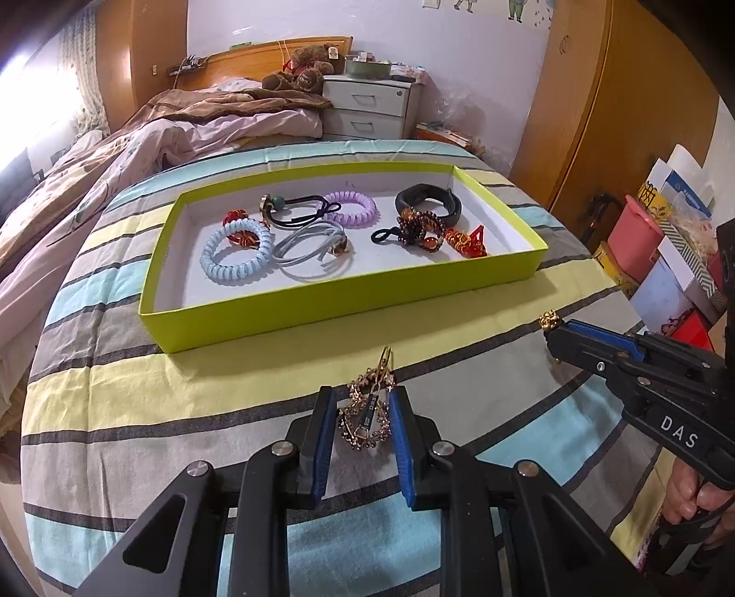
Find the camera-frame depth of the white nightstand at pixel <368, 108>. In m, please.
Around 0.983 meters.
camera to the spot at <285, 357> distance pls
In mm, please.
Around 145 millimeters.
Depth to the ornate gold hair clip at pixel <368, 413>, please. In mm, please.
It's 122 millimeters away.
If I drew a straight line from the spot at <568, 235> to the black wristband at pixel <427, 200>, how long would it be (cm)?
18.8 centimeters or so.
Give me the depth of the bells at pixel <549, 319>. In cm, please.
Somewhere near 14.5 centimeters.
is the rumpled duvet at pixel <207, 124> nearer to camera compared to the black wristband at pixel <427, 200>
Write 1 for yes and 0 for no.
0
